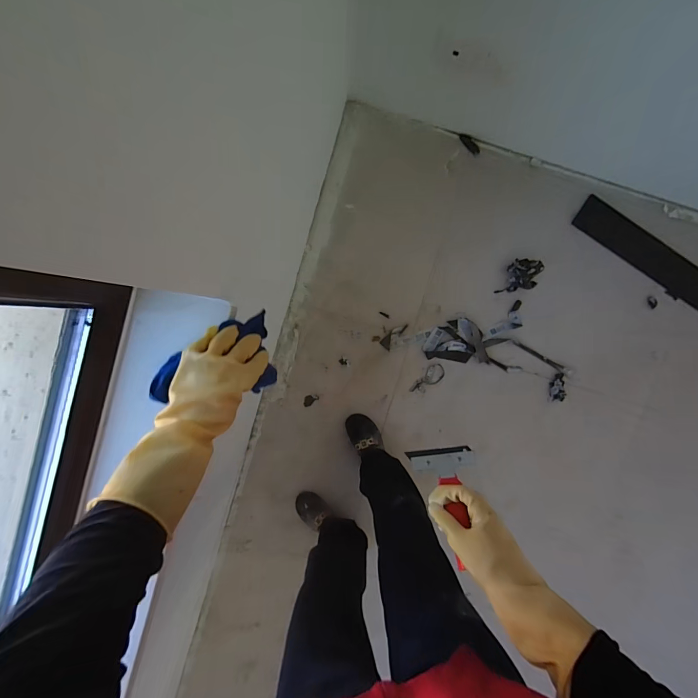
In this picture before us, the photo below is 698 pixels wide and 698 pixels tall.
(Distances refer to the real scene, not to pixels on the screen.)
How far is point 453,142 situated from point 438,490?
0.976 metres

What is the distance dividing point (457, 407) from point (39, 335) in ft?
3.196

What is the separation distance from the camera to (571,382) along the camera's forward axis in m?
1.070

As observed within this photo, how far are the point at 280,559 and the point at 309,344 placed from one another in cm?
70.9

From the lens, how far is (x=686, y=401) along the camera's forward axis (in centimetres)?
103.9

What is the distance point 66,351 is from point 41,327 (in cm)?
8.3

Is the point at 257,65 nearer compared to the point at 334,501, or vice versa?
the point at 257,65

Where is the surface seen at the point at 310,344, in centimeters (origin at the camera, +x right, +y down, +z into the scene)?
(-11.8, -1.3, 106.9)

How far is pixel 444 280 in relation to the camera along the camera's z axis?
1.045 metres

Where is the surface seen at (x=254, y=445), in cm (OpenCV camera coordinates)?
(-29.2, 29.8, 109.0)

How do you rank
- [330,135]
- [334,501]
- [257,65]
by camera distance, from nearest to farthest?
[257,65] → [330,135] → [334,501]

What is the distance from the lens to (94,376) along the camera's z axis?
1.522 feet

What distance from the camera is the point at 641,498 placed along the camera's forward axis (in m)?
1.048

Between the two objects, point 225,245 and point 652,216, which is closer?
point 225,245

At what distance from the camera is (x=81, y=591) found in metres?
0.241

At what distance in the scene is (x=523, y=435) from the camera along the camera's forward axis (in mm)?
1058

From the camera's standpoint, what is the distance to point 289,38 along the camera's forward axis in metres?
0.775

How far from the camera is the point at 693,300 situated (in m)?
1.090

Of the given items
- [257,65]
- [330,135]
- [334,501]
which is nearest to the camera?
[257,65]

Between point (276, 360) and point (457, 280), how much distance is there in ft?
1.945

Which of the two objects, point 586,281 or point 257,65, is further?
point 586,281

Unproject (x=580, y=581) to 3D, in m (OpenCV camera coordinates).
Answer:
(0.710, 0.711, 1.076)

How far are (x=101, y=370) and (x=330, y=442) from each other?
0.730 m
